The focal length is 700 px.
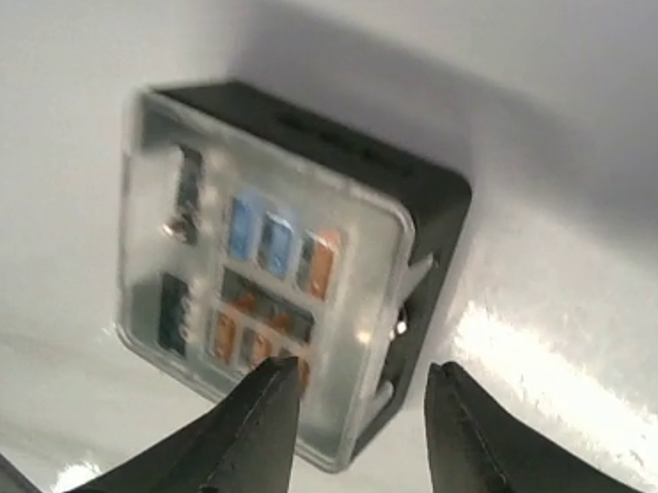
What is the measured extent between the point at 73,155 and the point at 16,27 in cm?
4.9

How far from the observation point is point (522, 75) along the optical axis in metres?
0.167

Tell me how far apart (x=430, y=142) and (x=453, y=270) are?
35 mm

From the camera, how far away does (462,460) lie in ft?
0.304

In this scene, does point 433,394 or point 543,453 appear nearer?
point 543,453

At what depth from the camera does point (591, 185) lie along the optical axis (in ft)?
0.540

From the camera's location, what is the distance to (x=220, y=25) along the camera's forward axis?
212 mm

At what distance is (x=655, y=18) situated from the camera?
0.147 meters

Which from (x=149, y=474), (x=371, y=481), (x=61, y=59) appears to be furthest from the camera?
(x=61, y=59)

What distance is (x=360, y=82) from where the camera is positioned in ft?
0.628

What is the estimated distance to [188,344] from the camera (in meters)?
0.209

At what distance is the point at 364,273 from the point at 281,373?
44 millimetres

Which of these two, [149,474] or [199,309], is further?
[199,309]

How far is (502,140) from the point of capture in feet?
0.570

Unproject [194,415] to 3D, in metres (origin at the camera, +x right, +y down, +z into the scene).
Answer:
(-0.052, 0.066, 0.273)

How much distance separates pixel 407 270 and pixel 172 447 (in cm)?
8.2

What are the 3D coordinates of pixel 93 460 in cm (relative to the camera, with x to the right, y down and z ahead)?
(-10.9, 9.9, 32.4)

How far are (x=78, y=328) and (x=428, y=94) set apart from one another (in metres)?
0.190

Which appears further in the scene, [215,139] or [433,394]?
[215,139]

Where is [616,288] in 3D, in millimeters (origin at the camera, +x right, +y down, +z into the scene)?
(71, 10, 168)

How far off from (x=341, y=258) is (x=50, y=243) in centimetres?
16.9

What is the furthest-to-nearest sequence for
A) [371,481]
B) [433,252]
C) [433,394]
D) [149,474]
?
1. [371,481]
2. [433,252]
3. [433,394]
4. [149,474]

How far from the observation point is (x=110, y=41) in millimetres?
238
